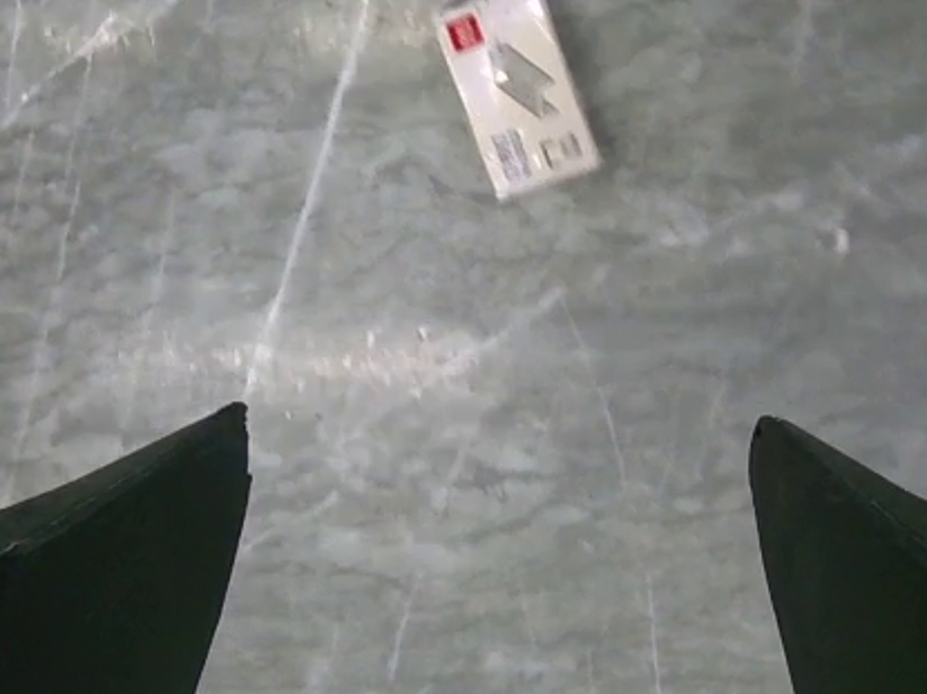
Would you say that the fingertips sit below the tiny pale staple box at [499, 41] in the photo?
yes

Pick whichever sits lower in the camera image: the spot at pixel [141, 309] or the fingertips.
the fingertips

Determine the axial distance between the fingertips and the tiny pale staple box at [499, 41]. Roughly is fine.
13 cm

